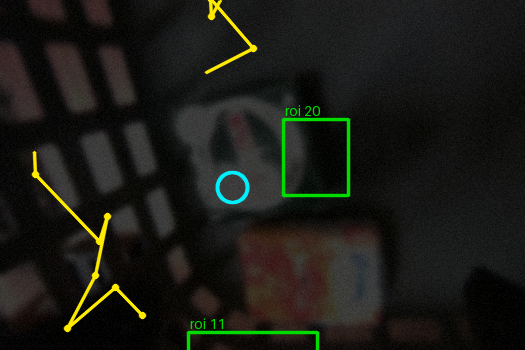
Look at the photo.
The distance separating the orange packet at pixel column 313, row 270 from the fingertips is 3 inches.
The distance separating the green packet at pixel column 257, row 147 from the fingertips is 3 inches.
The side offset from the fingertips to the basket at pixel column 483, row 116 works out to 3 inches right.
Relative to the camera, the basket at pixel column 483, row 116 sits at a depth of 6 inches.
